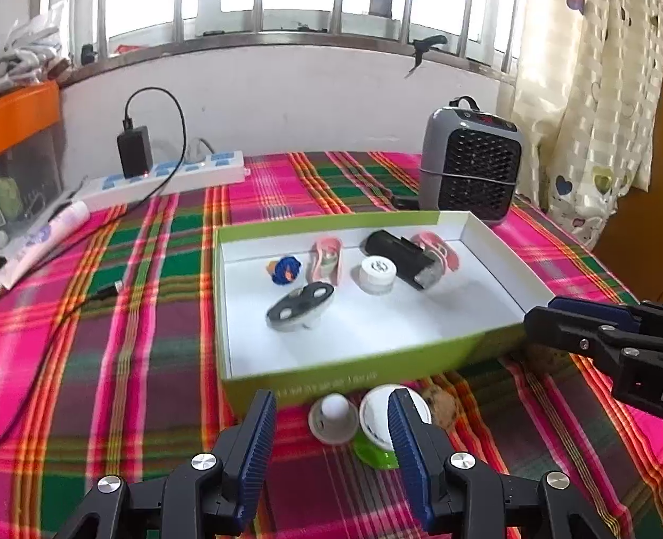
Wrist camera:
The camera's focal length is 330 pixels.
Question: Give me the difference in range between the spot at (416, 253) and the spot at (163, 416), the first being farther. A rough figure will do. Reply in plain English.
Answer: 10 cm, approximately.

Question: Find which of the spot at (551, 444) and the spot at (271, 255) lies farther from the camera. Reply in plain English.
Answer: The spot at (271, 255) is further.

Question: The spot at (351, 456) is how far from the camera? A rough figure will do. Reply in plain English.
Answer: Approximately 15 cm.

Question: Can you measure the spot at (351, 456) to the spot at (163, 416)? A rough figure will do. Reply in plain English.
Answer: That's roughly 11 cm.

